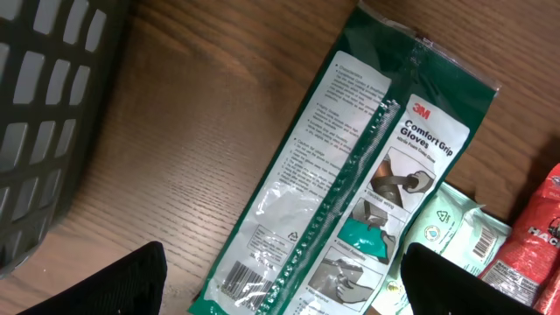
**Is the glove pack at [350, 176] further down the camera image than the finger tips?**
No.

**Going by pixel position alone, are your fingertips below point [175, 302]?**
No.

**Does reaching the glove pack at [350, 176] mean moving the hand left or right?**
Should be right.

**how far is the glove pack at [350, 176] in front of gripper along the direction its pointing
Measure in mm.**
130 millimetres forward.

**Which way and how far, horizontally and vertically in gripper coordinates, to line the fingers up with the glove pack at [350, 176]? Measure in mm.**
It's 56 millimetres right and 43 millimetres down in the gripper's frame.

